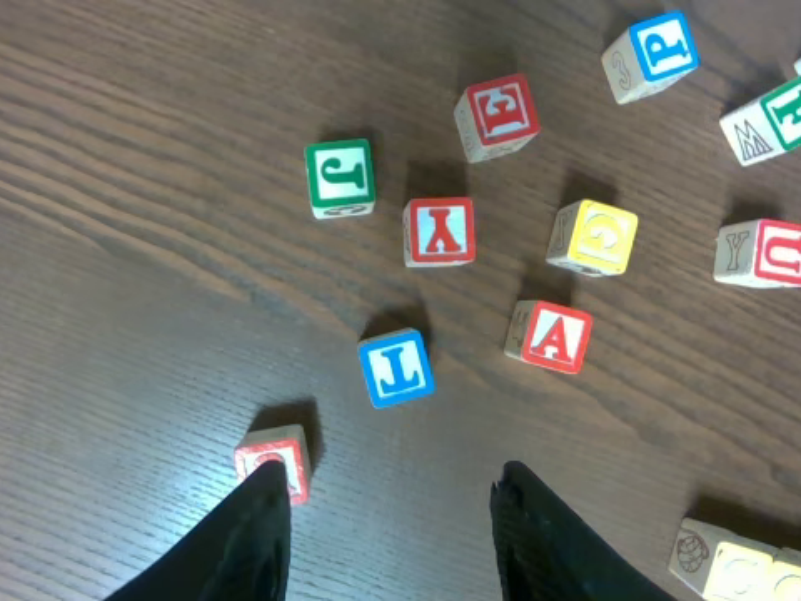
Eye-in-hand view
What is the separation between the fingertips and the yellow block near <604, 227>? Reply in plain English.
The fingertips are 20.7 cm from the yellow block near <604, 227>.
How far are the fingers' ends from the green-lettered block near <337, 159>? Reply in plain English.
It measures 18.6 cm.
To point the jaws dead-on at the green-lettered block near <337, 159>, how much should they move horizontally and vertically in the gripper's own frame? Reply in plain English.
The in-plane displacement from the gripper axis to the green-lettered block near <337, 159> amounts to 2.3 cm to the left and 2.1 cm up.
